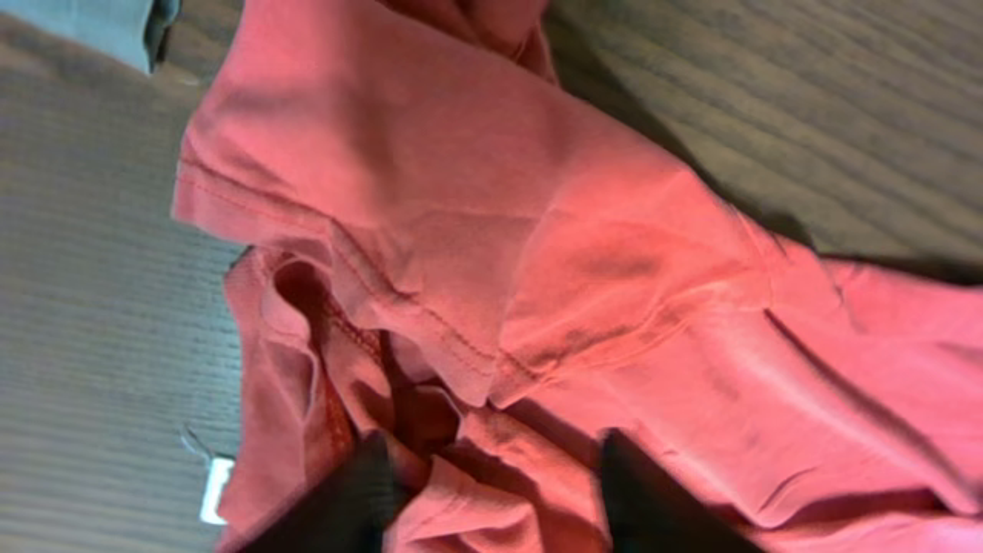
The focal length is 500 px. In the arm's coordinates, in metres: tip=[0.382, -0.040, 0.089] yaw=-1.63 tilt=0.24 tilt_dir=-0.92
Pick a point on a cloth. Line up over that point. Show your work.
Cloth: pixel (507, 292)
Where the gripper would land: (453, 318)
Error right in the picture ~ 0.018 m
Error up in the picture ~ 0.008 m
Picture right, in the arm's axes = (cos(yaw), sin(yaw)) = (cos(-1.63), sin(-1.63)) = (-0.059, -0.998)
Picture up, in the arm's axes = (-sin(yaw), cos(yaw)) = (0.998, -0.059)
Move = error right * picture right + error up * picture up = 0.018 * (-0.059, -0.998) + 0.008 * (0.998, -0.059) = (0.007, -0.018) m
New position = tip + move = (0.382, -0.040) + (0.007, -0.018) = (0.389, -0.058) m
Length of the move = sqrt(0.007**2 + (-0.018)**2) = 0.019 m
Lined up to begin with (within 0.02 m)? 0.019 < 0.02, so yes
